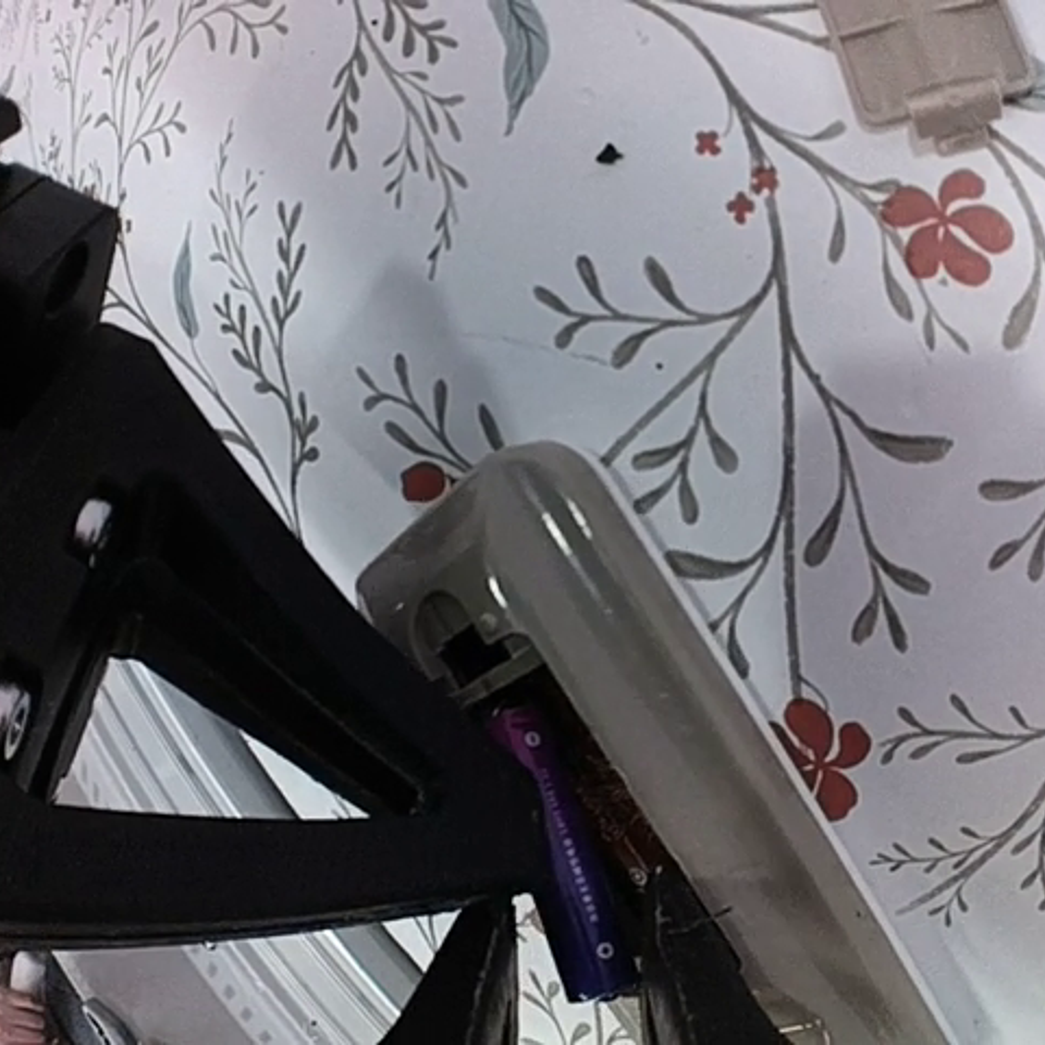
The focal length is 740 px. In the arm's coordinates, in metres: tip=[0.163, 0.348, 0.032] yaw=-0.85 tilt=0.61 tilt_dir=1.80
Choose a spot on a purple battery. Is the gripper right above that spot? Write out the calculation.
Purple battery: pixel (595, 959)
Spot straight below the gripper: (577, 897)
Offset right in the picture: about 0.007 m
Offset up in the picture: about -0.003 m
Picture right, in the arm's axes = (cos(yaw), sin(yaw)) = (cos(-0.85), sin(-0.85)) = (0.660, -0.751)
Picture up, in the arm's axes = (-sin(yaw), cos(yaw)) = (0.751, 0.660)
Move = offset right * picture right + offset up * picture up = 0.007 * (0.660, -0.751) + (-0.003) * (0.751, 0.660) = (0.002, -0.007) m
Goal = tip + move = (0.163, 0.348) + (0.002, -0.007) = (0.165, 0.341) m
Distance to move = sqrt(0.002^2 + (-0.007)^2) = 0.007 m
Lined up (within 0.02 m)? 0.007 < 0.02, so yes
